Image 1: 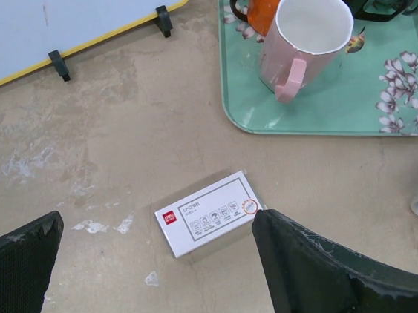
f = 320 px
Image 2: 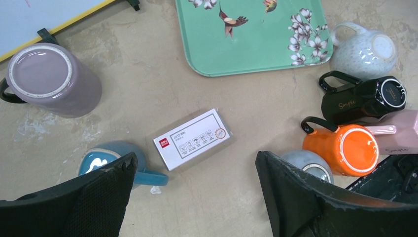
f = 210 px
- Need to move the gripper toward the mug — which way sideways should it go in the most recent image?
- Left.
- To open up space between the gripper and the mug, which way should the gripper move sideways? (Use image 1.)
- Left.
